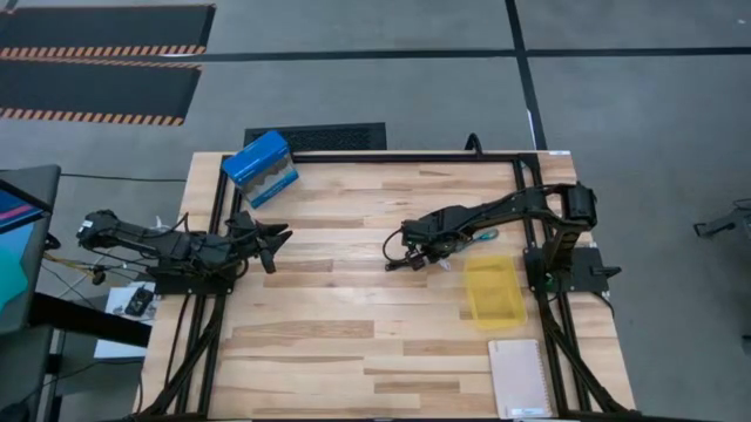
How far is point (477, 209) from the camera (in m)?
0.78
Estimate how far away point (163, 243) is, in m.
0.83
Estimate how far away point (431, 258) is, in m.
0.97
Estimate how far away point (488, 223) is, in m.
0.77
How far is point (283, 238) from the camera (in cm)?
91.3
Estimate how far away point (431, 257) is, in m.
0.98
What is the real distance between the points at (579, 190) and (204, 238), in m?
0.74
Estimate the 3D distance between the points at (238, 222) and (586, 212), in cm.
70.2
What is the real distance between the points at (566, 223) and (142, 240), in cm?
87.7
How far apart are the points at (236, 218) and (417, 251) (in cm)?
44.9
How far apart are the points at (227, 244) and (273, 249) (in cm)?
10.7
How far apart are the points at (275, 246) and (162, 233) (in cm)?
24.8
